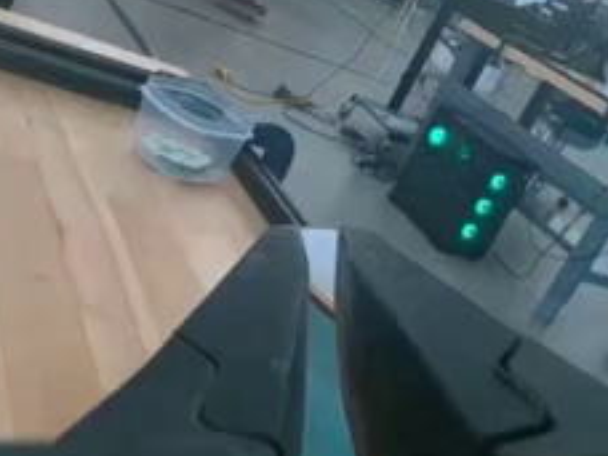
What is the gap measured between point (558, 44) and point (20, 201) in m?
3.49

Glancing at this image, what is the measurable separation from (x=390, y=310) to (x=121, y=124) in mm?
693

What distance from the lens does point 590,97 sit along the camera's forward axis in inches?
128.26

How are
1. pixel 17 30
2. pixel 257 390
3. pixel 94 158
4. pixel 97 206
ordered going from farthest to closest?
pixel 17 30 > pixel 94 158 > pixel 97 206 > pixel 257 390

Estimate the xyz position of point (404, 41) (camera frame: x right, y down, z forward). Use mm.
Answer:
(556, -1060, 4894)

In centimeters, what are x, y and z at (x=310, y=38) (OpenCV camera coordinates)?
(3.1, -108.9, 492.1)

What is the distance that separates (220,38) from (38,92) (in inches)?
150.93

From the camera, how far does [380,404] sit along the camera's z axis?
0.09 m

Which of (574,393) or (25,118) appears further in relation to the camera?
(25,118)

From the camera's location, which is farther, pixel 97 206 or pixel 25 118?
pixel 25 118

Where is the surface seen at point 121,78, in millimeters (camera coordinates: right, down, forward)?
(-173, -141, 798)

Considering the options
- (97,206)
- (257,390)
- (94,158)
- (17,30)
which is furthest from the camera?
(17,30)

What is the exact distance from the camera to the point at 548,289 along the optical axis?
3.48 metres

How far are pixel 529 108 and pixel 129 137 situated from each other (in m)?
3.15

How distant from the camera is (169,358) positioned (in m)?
0.07

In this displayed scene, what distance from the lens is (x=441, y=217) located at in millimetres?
3614

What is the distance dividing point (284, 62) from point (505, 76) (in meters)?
1.34

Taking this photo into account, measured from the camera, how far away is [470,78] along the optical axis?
3.77 metres

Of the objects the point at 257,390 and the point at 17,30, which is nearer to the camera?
the point at 257,390

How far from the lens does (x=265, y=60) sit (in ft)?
14.79

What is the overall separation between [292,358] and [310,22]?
198.44 inches

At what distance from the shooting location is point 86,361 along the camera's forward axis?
432 mm

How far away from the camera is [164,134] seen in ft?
2.25
